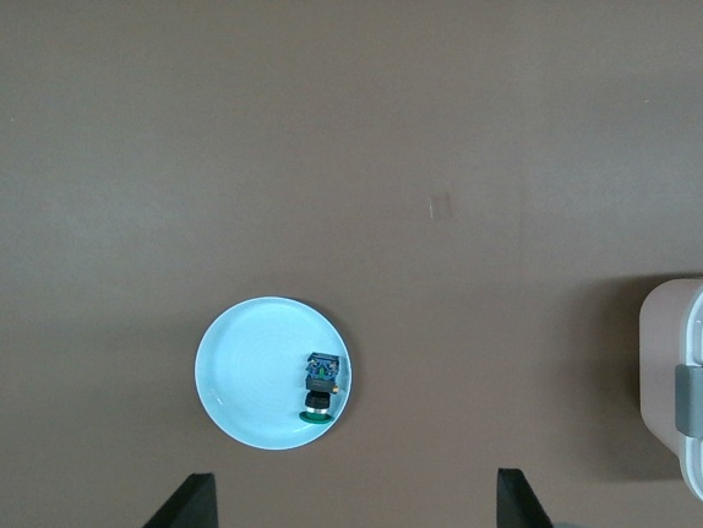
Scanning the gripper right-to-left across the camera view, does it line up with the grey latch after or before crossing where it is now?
before

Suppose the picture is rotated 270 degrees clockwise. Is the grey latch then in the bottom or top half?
top

